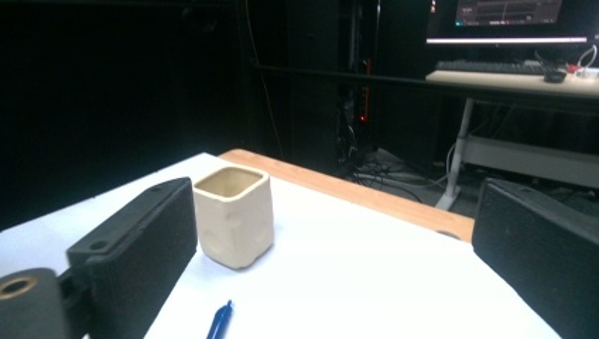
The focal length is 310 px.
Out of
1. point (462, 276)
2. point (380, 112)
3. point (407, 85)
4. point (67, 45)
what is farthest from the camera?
point (380, 112)

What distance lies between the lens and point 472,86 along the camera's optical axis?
1.03 meters

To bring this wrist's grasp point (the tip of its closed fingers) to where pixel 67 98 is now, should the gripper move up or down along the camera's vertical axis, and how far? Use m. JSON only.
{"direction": "up", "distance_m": 0.221}

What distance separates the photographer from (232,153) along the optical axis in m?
0.79

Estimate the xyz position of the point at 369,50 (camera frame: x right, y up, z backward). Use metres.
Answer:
(0.487, 0.828, -2.130)

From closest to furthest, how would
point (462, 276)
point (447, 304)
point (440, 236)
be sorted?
point (447, 304)
point (462, 276)
point (440, 236)

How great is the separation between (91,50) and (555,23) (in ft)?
5.63

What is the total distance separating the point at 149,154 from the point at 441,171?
5.383 ft

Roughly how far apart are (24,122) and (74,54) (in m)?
0.24

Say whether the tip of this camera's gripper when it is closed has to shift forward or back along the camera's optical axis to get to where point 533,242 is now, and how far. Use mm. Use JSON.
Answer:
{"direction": "back", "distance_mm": 42}

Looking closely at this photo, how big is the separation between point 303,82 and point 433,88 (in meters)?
0.78

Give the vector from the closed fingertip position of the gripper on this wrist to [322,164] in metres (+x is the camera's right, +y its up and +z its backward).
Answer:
(0.133, 0.035, -1.757)

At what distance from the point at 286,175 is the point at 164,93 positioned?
78.3 centimetres

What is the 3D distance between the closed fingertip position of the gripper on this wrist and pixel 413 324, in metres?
0.28

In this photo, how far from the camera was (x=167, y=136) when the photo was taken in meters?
1.25

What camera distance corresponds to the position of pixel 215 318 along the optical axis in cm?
31.7

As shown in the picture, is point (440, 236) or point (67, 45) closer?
point (440, 236)

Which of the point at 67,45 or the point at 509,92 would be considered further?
the point at 509,92

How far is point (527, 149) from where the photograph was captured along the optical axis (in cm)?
147.9

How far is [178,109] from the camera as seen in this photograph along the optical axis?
4.158 ft

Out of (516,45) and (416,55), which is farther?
(416,55)

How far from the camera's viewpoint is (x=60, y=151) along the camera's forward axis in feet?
3.05

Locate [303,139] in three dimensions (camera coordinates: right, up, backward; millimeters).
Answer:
(21, 180, -1840)

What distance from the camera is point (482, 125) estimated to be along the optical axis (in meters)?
1.77

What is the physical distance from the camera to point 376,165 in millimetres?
2187

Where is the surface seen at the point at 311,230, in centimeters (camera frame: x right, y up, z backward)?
(1.8, -9.3, -46.1)

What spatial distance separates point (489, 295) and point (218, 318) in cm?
30.1
